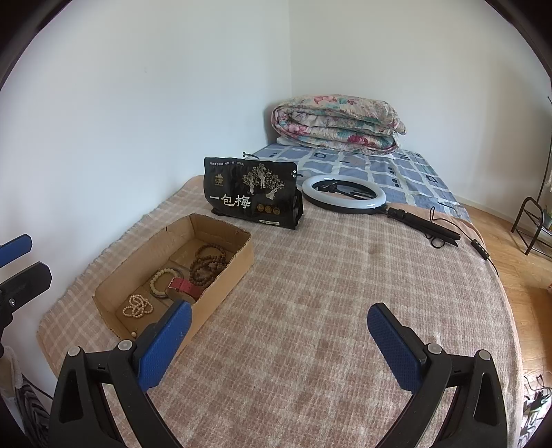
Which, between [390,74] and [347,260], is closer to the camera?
[347,260]

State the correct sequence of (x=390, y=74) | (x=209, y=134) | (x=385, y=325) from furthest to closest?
(x=390, y=74) → (x=209, y=134) → (x=385, y=325)

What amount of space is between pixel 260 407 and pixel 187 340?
0.134m

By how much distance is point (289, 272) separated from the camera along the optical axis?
1.195 ft

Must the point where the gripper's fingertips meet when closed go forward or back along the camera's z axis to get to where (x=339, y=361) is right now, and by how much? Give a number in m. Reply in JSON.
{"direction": "forward", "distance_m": 0.104}

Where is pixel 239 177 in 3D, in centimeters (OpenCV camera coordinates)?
(-8.4, -13.9, 45.5)

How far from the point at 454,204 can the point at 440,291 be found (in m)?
0.543

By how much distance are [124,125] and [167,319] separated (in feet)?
1.877

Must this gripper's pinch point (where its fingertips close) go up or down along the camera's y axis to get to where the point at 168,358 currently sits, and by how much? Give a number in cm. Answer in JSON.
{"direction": "down", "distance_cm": 1.7}

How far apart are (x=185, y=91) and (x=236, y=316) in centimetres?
70.0

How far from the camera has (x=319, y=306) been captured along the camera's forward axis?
30.7 centimetres

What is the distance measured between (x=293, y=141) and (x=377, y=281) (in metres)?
1.017

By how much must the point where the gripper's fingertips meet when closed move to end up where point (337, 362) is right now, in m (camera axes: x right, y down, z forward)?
(0.075, 0.122, 0.104)

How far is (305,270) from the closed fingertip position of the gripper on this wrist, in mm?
243

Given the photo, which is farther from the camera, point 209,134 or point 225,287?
point 209,134

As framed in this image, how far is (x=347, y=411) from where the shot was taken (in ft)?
0.585

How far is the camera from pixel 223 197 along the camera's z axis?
19.15 inches

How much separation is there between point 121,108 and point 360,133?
1.092m

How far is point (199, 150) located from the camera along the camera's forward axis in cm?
70.4

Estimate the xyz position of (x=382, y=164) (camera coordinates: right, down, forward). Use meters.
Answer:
(0.520, -0.376, 0.919)

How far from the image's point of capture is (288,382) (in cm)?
21.6

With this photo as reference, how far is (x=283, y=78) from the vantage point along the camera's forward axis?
1165 millimetres

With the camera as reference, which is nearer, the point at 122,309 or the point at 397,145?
the point at 122,309

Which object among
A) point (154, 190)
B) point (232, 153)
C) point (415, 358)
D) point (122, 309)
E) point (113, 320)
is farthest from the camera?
point (232, 153)

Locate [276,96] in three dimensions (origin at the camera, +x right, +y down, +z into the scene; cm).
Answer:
(-0.8, -92.4, 114.5)

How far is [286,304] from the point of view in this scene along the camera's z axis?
0.311m

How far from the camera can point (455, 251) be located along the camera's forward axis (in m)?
0.379
